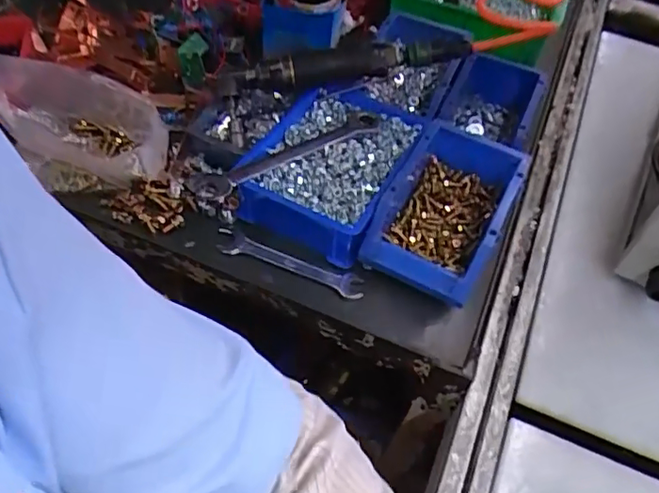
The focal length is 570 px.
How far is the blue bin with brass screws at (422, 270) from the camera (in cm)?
60.6
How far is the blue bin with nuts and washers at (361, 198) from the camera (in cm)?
63.3
